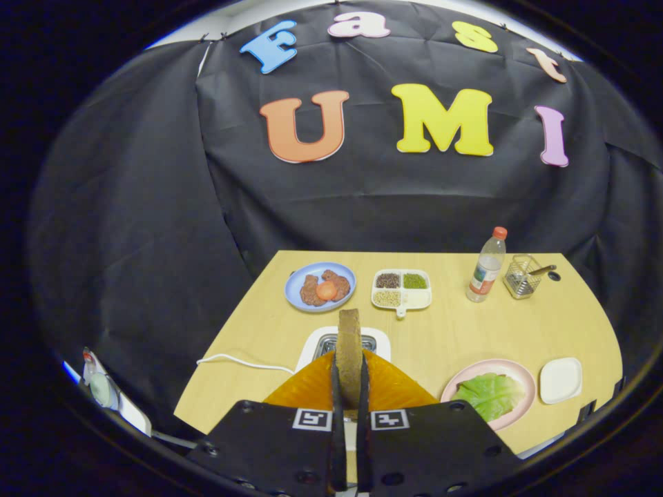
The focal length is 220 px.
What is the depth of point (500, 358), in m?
0.370
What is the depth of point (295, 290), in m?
0.620
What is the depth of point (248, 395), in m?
0.323
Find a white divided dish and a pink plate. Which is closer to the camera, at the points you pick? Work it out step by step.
White divided dish: pixel (416, 297), depth ≈ 56.7 cm
Pink plate: pixel (501, 366), depth ≈ 33.1 cm
Compare the depths: 33.1 < 56.7
Answer: pink plate
